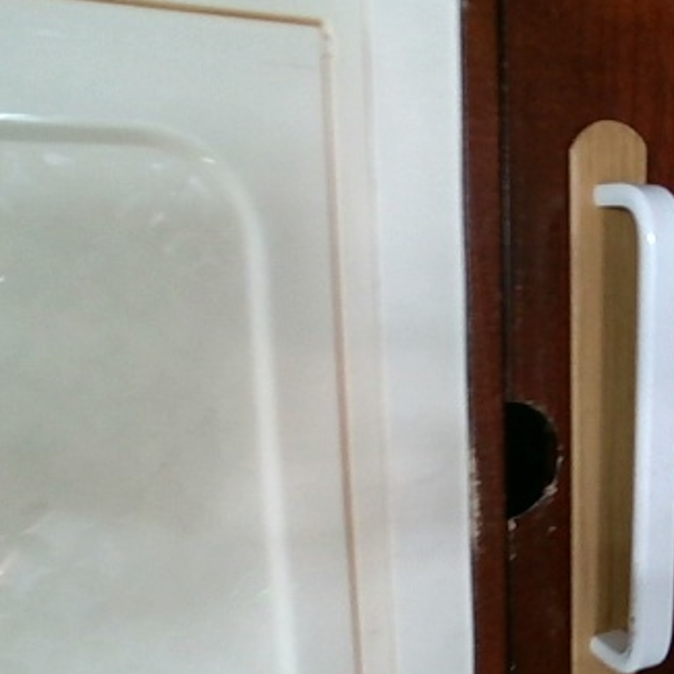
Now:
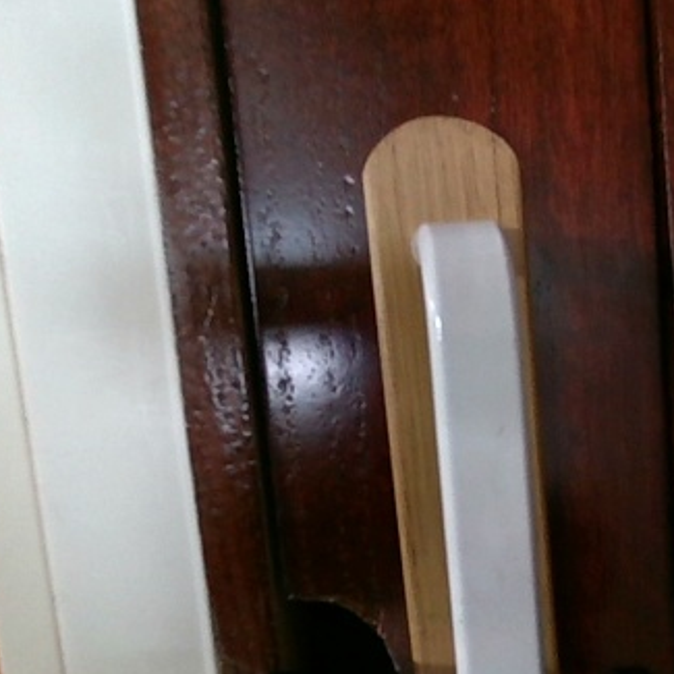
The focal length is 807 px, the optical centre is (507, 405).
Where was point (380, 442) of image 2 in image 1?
[565, 308]
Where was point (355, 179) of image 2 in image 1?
[565, 152]
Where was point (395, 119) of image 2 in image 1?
[586, 119]
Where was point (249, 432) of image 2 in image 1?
[500, 297]
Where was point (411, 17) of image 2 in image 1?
[600, 61]
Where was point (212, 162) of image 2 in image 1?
[493, 133]
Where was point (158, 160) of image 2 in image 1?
[464, 129]
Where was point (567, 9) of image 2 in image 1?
[673, 66]
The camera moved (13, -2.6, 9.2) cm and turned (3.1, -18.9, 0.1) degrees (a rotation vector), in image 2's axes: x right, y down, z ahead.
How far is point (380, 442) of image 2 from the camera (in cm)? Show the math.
In image 1: (565, 308)
Lens distortion: small
Without the rotation = (565, 308) rotated by (-3.1, 18.9, -0.1) degrees = (849, 346)
Disparity in x = 849 - 380 = 469 px
Pixels from centre = 849 - 507 = 342 px
Depth = (focal length * move right - pixels from centre * move ahead) / disparity = (807 * 13 - 342 * 9.2) / 469 = (10491 - 3146.4) / 469 = 7344.6 / 469 = 15.7 cm
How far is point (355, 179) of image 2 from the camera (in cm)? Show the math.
In image 1: (565, 152)
Lens distortion: small
Without the rotation = (565, 152) rotated by (-3.1, 18.9, -0.1) degrees = (846, 180)
Disparity in x = 846 - 355 = 491 px
Pixels from centre = 846 - 507 = 339 px
Depth = (focal length * move right - pixels from centre * move ahead) / disparity = (807 * 13 - 339 * 9.2) / 491 = (10491 - 3118.8) / 491 = 7372.2 / 491 = 15.0 cm
